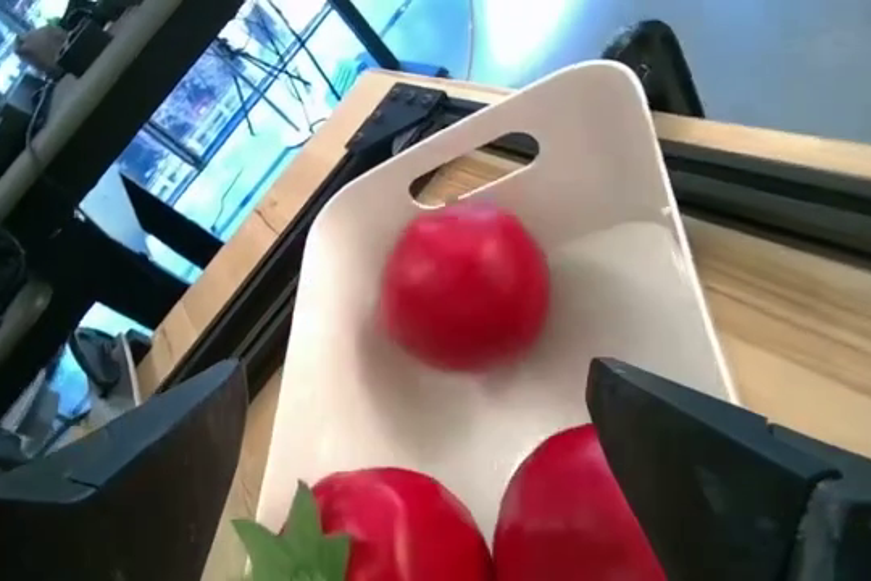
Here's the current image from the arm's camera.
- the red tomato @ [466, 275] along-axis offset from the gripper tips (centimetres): 8.0
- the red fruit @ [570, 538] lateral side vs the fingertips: right
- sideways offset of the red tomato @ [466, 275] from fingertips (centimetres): right 2.1
